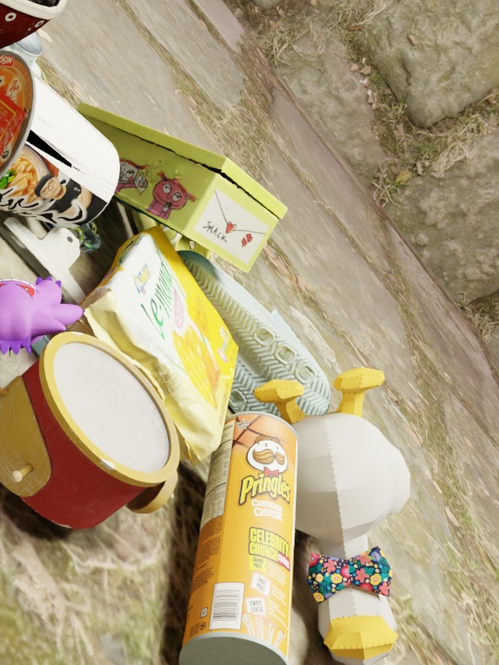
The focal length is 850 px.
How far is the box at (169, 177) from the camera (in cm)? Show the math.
Edges: (78, 109), (278, 223)
Real size ≈ 23.3 cm
Apparent size = √((278 − 78)² + (223 − 109)²) = 230 px
Distance = focal length × real size / apparent size = 850 × 23.3 / 230 = 86.1 cm
